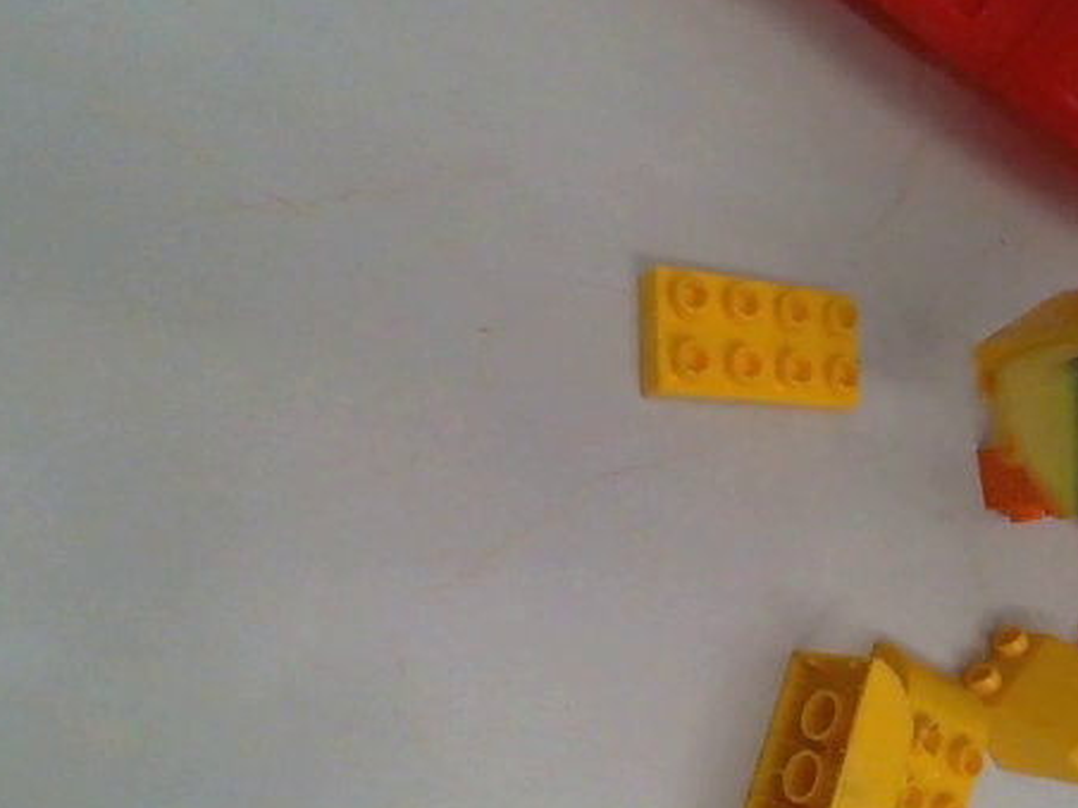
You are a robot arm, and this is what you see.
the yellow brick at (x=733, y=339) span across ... 3.2 centimetres
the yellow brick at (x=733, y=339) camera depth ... 24.0 centimetres
